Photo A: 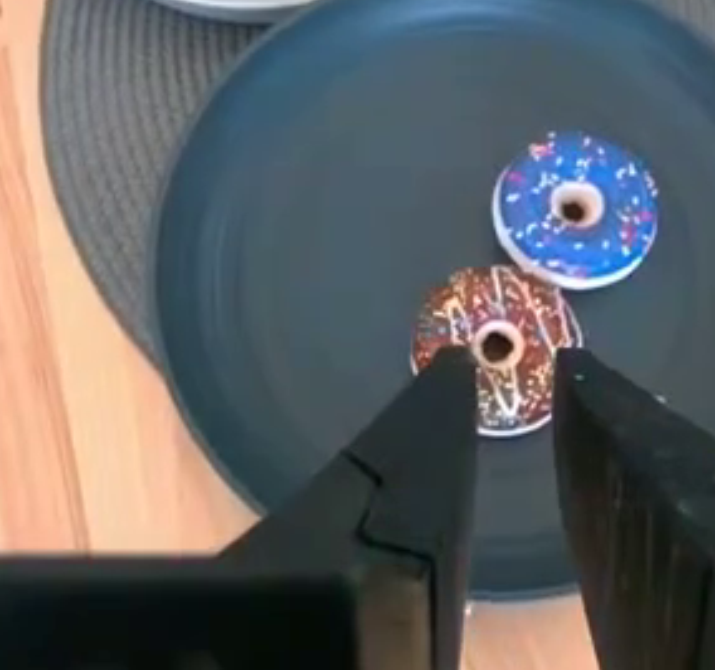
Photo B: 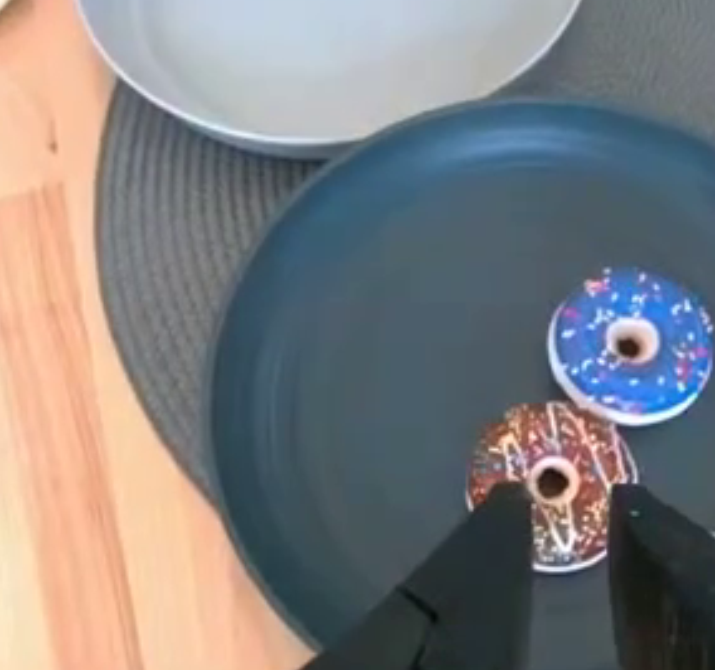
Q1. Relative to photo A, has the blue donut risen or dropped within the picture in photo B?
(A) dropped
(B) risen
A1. A

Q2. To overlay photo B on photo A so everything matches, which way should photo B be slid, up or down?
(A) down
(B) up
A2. B

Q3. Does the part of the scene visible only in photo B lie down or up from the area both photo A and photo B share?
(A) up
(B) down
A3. A

